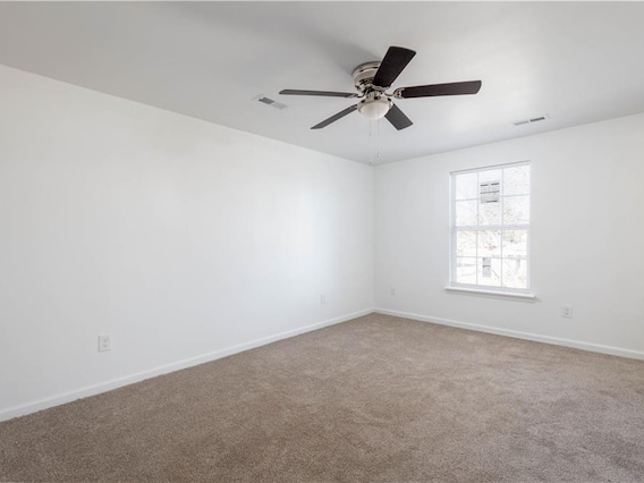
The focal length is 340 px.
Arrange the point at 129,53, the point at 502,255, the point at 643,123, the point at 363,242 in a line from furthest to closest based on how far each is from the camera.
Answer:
the point at 363,242 > the point at 502,255 > the point at 643,123 > the point at 129,53

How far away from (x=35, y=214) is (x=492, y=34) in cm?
319

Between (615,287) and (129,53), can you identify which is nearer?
(129,53)

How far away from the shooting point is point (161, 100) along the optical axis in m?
2.79

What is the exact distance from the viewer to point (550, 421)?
87.9 inches

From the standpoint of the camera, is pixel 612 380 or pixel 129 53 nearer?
pixel 129 53

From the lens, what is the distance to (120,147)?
8.96 ft

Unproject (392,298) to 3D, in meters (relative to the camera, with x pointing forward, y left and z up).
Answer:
(5.17, -1.07, -0.87)

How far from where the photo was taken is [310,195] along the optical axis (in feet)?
14.4

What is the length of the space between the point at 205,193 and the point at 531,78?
2.89 metres

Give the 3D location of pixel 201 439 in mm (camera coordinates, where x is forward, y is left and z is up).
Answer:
(1998, 724, -1184)

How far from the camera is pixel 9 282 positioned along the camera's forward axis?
7.29 ft

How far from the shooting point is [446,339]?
3.98 metres

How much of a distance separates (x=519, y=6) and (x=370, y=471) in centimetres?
250

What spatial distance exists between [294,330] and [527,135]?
3.56 meters

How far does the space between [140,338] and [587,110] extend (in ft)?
14.8

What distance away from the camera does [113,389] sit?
2.64 metres

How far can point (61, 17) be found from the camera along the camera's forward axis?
1.76 metres

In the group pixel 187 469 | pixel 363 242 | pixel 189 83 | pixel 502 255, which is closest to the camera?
pixel 187 469

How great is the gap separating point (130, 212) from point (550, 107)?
3800 millimetres

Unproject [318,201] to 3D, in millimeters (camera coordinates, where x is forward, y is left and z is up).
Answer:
(4508, 57, 538)

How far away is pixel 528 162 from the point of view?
13.1 ft

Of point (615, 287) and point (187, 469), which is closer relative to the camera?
point (187, 469)
